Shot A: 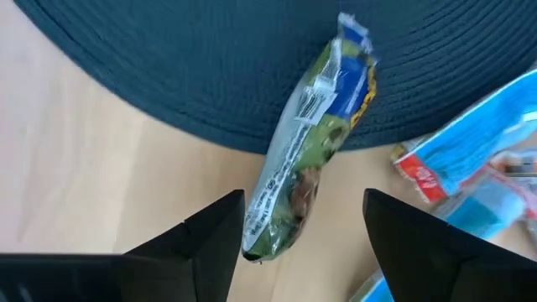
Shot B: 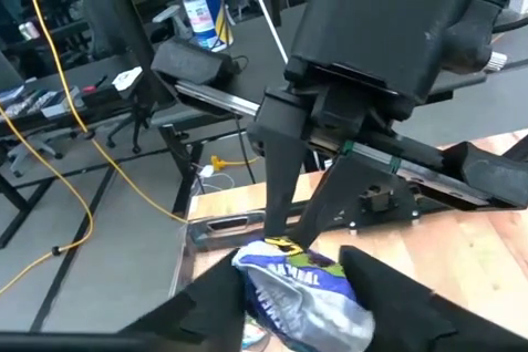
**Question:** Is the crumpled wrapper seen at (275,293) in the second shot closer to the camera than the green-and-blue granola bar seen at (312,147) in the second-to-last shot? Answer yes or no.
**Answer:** Yes.

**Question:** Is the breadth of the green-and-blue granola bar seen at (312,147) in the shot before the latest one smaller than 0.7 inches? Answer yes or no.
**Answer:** No.

